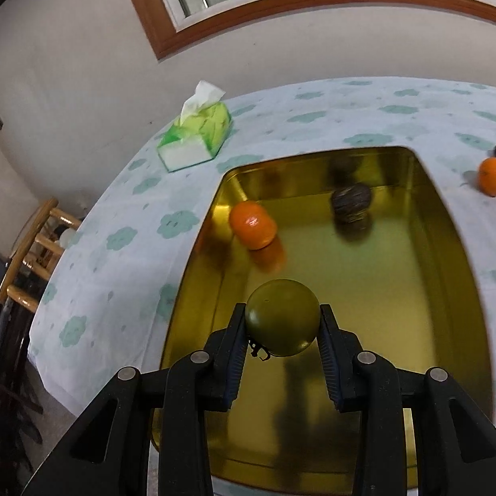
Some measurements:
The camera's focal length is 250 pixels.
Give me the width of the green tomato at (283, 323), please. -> 0.033 m.
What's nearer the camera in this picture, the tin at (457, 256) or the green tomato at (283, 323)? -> The green tomato.
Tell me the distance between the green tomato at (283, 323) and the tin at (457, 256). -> 0.111 m.
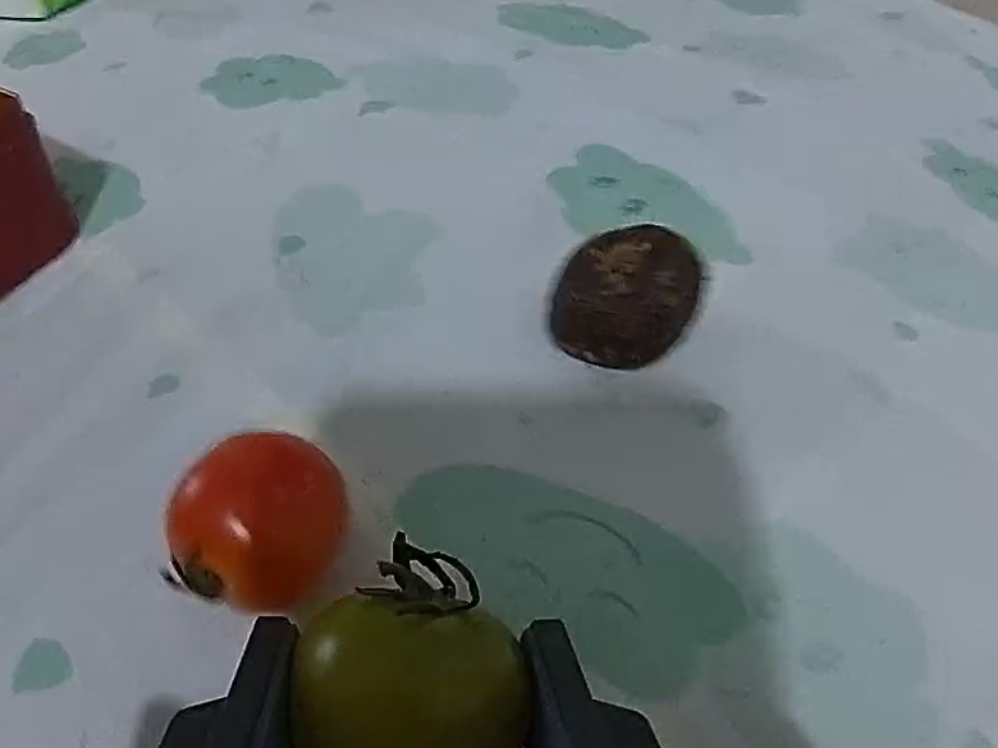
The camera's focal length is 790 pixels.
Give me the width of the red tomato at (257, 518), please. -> 0.033 m.
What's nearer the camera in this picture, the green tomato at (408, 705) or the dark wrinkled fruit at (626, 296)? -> The green tomato.
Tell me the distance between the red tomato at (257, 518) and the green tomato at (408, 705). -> 0.048 m.
